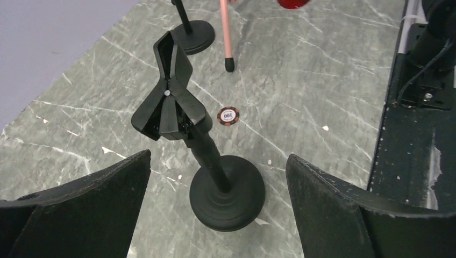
fingers to the poker chip forward along the approach axis:
0.201 m
forward distance from the jaw tips along the tool axis to the round-base stand at 225,210:
0.032 m
sideways alignment to the round-base stand at 225,210:
0.003 m to the right
the poker chip side-to-side offset from the gripper axis:
0.007 m to the right
